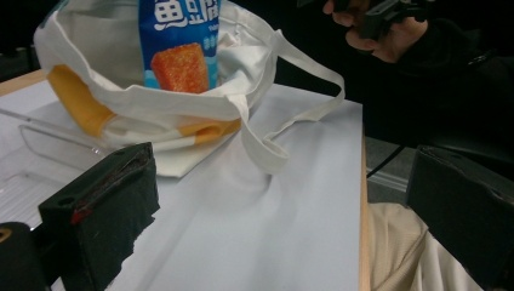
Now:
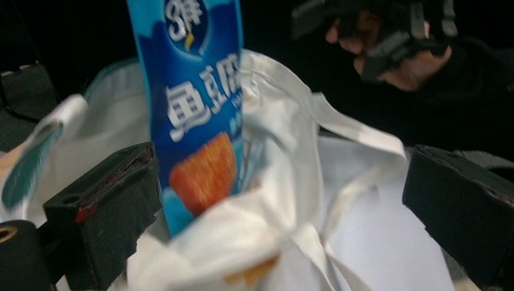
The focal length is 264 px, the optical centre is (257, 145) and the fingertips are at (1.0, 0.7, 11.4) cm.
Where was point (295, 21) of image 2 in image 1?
out of view
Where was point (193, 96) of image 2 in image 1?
[175, 5]
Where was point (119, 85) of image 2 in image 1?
out of view
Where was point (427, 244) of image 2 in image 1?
[355, 155]
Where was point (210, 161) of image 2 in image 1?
[184, 60]
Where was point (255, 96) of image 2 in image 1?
[236, 42]
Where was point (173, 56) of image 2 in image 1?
out of view
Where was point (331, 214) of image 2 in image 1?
[281, 127]
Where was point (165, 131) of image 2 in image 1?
[150, 22]
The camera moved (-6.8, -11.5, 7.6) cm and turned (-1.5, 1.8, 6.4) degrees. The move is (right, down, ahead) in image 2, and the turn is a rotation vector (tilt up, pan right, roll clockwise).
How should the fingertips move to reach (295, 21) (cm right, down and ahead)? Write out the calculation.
In image 1: out of view, so can't triangulate
Depth by eye ≈ 24.6 cm
Right of the camera ≈ 3.6 cm
Down from the camera ≈ -11.7 cm
From the fingertips = (right, down, depth) - fingertips = (3.6, -11.7, 24.6) - (1.0, 0.7, 11.4) = (2.6, -12.4, 13.2) cm
Between the fingers? no
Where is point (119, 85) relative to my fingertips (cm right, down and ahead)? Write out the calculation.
In image 1: out of view, so can't triangulate
Depth by eye ≈ 20.9 cm
Right of the camera = (x - centre x) × depth / focal length = (119 - 257) × 20.9 / 264 = -10.9 cm
Down from the camera = (y - centre y) × depth / focal length = (85 - 145) × 20.9 / 264 = -4.8 cm
From the fingertips = (right, down, depth) - fingertips = (-10.9, -4.8, 20.9) - (1.0, 0.7, 11.4) = (-11.9, -5.5, 9.5) cm
Between the fingers? no
